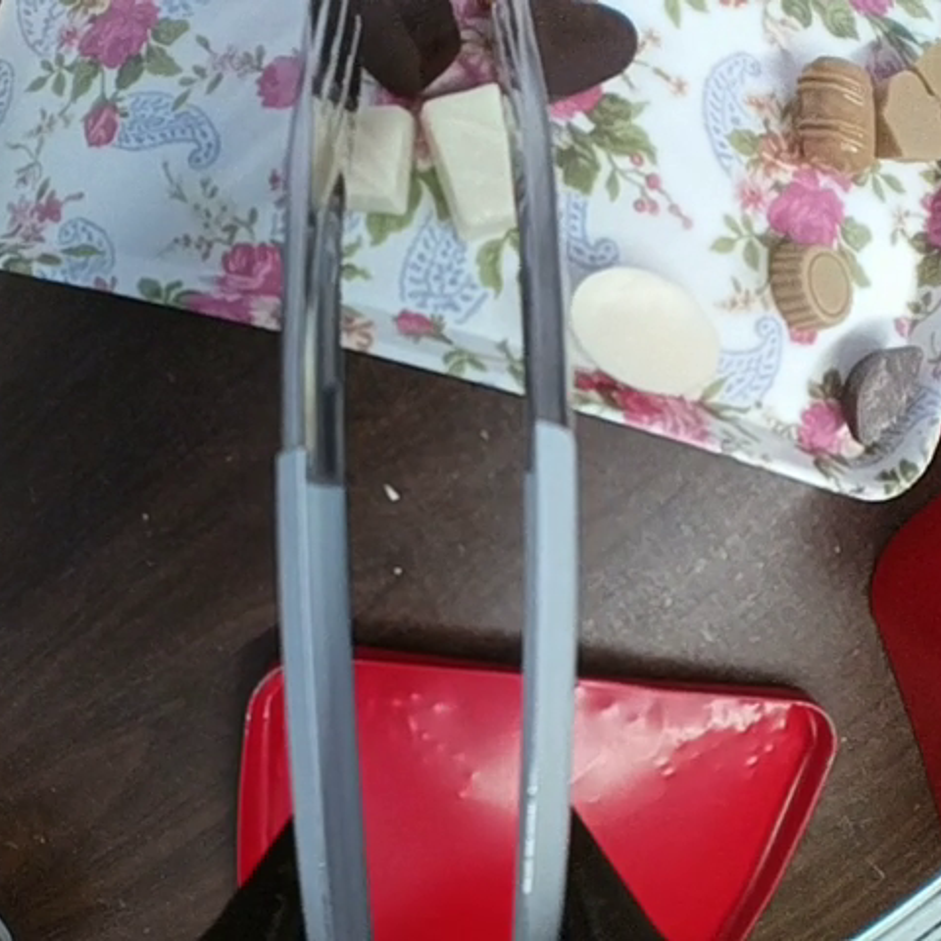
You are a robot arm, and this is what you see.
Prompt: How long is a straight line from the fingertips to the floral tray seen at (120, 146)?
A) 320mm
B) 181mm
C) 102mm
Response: B

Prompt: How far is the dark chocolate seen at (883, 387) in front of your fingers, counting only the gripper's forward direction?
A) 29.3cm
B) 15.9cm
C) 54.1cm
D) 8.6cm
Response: D

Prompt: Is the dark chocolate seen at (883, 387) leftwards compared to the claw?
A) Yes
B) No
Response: B

